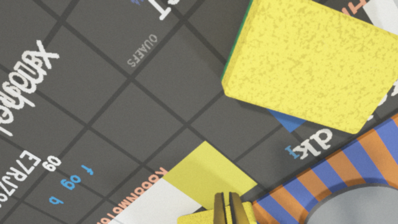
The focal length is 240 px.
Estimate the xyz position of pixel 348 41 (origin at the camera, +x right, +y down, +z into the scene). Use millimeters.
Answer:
(74, -35, 116)

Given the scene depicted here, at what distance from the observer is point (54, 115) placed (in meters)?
0.158

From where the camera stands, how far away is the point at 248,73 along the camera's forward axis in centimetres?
12.2

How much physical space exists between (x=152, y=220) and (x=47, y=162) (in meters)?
0.097

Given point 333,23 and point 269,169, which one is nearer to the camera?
point 333,23

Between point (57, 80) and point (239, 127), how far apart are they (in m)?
0.122

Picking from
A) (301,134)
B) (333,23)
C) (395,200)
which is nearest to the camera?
(333,23)

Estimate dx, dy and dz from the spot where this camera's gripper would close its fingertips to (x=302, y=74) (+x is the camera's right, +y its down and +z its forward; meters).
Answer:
(0.041, -0.060, 0.009)

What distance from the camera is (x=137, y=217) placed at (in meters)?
0.204

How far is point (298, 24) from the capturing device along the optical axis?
112 millimetres

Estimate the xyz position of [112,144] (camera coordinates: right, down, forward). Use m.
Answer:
(-0.062, 0.023, 0.170)

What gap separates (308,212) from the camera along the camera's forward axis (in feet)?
0.667

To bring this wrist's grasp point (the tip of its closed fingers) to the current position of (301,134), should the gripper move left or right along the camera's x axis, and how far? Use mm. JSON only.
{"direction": "right", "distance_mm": 61}

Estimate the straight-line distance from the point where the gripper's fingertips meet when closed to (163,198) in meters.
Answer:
0.096

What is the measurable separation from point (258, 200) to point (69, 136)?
0.506 feet

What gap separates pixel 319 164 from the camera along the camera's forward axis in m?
0.180

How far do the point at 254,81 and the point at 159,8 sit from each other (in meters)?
0.065

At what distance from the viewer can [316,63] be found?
0.121 m

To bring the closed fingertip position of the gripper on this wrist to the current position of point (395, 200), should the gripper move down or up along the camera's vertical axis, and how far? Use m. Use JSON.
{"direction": "down", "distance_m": 0.032}

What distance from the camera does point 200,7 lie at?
131 mm

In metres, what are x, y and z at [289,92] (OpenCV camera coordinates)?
(0.049, -0.010, 0.128)

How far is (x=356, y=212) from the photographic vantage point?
0.199m

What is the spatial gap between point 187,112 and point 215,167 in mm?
52

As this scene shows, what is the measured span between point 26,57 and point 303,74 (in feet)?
0.517

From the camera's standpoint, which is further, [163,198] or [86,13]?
[163,198]

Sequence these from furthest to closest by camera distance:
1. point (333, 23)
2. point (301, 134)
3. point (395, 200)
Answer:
point (395, 200) > point (301, 134) > point (333, 23)
